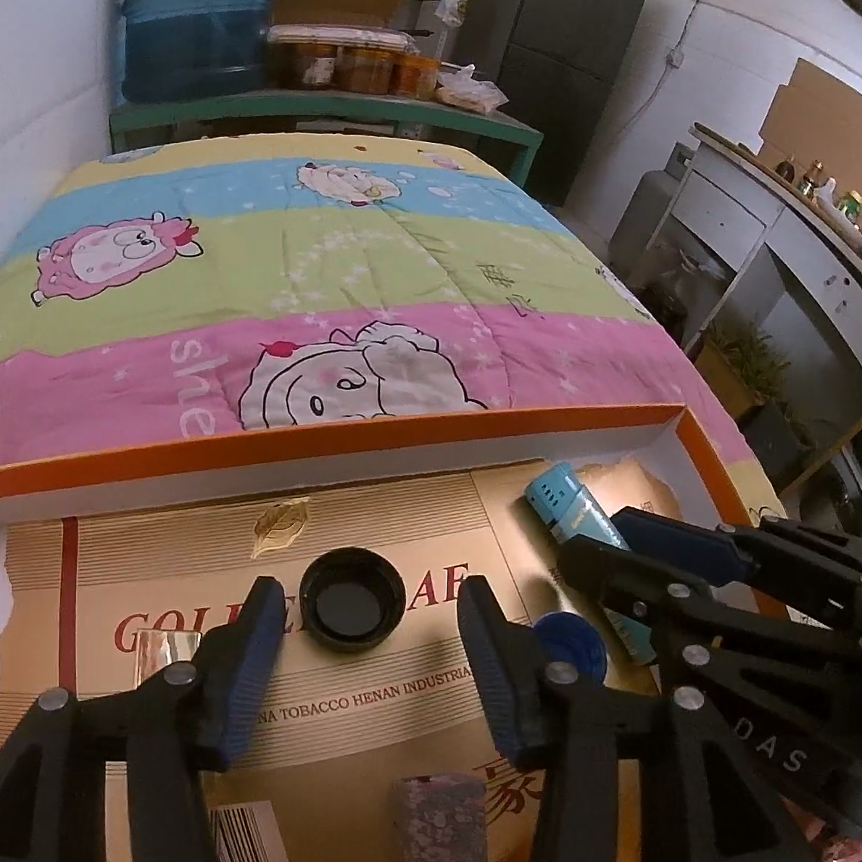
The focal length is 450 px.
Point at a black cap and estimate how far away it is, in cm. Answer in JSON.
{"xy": [354, 602], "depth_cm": 12.6}
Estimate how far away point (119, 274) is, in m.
0.208
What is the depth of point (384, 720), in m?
0.110
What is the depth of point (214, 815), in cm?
8.5
